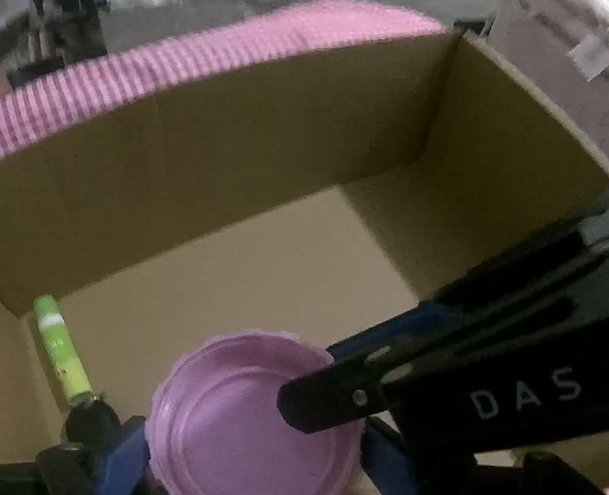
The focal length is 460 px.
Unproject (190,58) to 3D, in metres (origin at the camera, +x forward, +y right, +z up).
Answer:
(0.351, -0.089, 0.158)

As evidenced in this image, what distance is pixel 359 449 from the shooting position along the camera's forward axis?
0.13 m

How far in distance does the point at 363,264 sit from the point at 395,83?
0.11 meters

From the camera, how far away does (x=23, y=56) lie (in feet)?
2.73

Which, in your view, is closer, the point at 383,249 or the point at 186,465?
the point at 186,465

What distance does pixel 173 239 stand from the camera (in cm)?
26.4

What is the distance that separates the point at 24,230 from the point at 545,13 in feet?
2.32

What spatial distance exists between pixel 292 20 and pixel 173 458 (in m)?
0.41

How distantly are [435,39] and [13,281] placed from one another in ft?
0.89

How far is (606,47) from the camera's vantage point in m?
0.49

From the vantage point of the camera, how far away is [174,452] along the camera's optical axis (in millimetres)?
132

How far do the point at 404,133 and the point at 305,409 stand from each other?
8.72 inches

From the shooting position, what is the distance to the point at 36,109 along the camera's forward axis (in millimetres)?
303

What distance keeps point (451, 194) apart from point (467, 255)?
4.7 centimetres

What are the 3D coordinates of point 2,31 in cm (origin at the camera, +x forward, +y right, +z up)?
(75.1, -61.2, 49.3)

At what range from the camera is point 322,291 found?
0.27m

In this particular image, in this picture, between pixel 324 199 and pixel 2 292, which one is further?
pixel 324 199

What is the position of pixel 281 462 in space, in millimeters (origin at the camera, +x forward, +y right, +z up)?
(133, -6, -67)

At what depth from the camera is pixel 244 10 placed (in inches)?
53.77

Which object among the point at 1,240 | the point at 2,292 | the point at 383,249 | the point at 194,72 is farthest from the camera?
the point at 194,72

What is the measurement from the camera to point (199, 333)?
24.3 centimetres

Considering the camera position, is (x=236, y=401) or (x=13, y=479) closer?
(x=13, y=479)

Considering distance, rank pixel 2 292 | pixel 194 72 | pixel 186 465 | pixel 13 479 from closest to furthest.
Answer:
pixel 13 479
pixel 186 465
pixel 2 292
pixel 194 72
